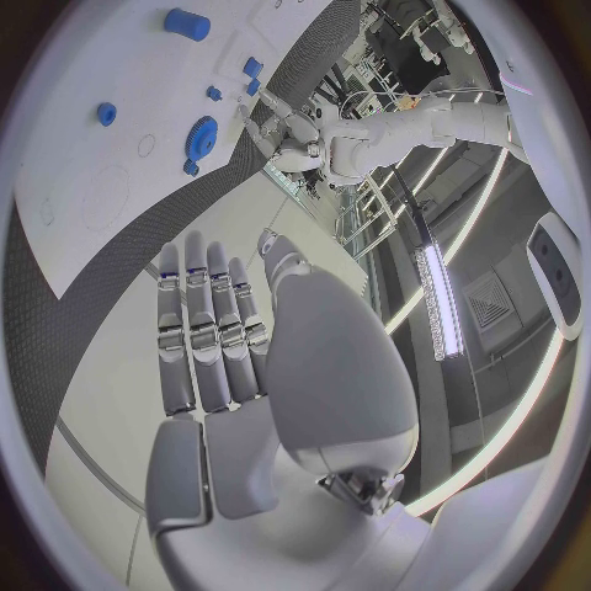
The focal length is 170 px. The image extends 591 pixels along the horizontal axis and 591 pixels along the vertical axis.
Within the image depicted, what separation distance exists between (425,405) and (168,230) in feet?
9.550

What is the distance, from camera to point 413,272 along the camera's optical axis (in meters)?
2.318

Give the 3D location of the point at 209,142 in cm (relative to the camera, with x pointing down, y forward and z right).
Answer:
(-19.7, 20.6, -12.8)

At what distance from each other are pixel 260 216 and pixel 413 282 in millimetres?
2462

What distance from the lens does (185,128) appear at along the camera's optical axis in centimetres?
15.8

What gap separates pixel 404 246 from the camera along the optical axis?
2.571 meters

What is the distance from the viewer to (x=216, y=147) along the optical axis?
263mm

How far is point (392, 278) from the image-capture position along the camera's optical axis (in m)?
2.698

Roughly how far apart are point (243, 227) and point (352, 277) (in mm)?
1101

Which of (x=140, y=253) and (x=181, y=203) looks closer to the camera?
(x=140, y=253)

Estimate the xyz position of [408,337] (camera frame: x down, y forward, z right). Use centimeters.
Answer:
(54.6, 227.0, 190.7)

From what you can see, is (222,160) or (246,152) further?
(246,152)

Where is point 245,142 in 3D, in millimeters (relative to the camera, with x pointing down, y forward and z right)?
(-330, 367, -119)

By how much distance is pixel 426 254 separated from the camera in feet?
1.804

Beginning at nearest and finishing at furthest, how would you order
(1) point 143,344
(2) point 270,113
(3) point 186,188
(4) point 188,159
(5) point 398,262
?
(4) point 188,159 < (3) point 186,188 < (2) point 270,113 < (1) point 143,344 < (5) point 398,262

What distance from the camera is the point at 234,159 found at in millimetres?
387

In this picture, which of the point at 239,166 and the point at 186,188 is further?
the point at 239,166

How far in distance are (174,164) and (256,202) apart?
4.142ft

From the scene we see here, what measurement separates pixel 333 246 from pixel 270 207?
2.131ft

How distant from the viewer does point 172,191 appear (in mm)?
233

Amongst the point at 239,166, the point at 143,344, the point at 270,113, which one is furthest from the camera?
the point at 143,344

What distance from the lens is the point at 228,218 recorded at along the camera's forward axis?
127.0 centimetres

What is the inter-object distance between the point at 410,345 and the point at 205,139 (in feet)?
9.759
